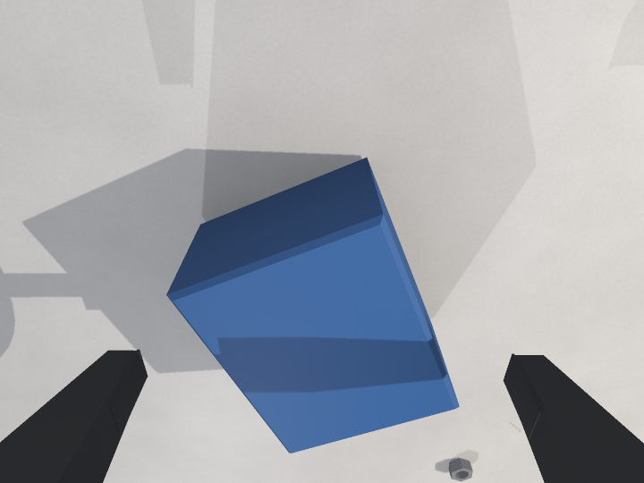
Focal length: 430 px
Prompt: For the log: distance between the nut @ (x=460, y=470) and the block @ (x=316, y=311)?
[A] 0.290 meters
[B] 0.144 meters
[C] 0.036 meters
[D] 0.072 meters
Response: [B]

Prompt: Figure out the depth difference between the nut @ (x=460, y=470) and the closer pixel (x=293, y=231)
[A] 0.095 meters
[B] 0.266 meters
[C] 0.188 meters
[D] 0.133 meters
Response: [A]

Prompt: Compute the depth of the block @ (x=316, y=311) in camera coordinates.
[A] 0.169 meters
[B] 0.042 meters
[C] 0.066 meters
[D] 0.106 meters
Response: [D]

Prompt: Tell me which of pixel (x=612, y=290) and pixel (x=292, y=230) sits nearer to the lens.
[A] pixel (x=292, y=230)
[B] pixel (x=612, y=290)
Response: [A]

